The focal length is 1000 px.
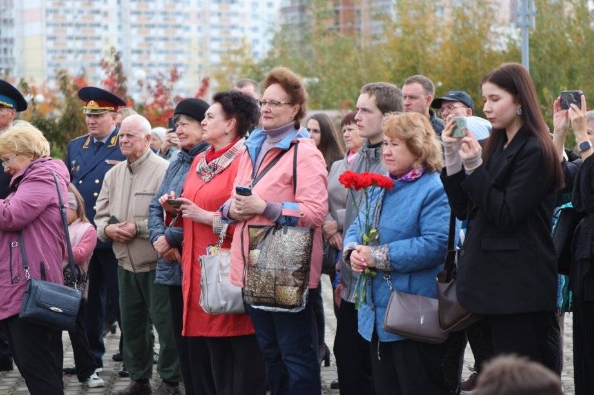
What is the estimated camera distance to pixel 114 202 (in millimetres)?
8008

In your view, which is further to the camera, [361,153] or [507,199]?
[361,153]

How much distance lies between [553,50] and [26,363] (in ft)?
59.5

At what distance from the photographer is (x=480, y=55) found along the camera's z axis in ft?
83.1

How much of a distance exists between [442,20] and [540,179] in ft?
82.6

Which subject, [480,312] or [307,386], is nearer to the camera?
[480,312]

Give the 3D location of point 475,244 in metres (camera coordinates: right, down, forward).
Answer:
(0.88, 0.23, 4.92)

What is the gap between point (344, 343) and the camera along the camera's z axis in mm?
6391

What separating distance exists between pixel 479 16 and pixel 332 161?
1890 centimetres

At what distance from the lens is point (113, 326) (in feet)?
36.5

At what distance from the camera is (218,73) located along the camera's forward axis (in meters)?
69.1

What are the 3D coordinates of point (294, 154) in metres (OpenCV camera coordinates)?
(-0.02, -0.26, 6.11)

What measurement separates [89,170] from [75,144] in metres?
0.49

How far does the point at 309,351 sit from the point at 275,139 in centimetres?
134

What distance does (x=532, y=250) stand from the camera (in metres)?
4.84

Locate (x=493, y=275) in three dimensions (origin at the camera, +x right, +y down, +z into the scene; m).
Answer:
(0.95, 0.38, 4.83)

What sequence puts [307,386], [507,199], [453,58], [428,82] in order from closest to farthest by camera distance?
[507,199], [307,386], [428,82], [453,58]

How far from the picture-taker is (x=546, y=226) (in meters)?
4.93

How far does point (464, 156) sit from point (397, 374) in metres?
1.26

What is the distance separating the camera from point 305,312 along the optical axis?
20.1ft

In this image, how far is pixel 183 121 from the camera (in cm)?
737

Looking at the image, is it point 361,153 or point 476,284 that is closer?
point 476,284

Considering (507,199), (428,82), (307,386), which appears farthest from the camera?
(428,82)
